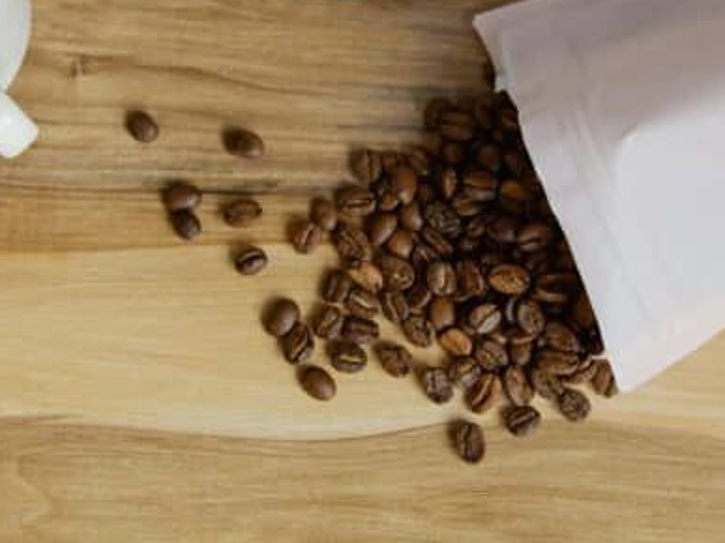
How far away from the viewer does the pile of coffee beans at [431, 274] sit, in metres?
approx. 0.657 m
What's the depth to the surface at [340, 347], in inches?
approx. 25.8 in
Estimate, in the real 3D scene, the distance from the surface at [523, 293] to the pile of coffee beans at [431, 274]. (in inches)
approx. 1.1 in
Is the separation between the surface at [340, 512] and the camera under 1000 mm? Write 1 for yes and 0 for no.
1
